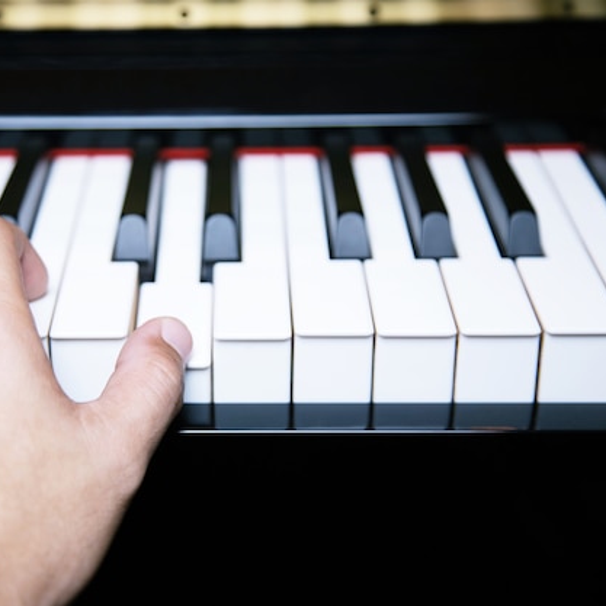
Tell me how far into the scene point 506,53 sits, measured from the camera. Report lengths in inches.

23.5 inches

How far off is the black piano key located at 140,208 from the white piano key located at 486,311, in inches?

5.0 inches

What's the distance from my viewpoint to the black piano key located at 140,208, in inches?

21.7 inches

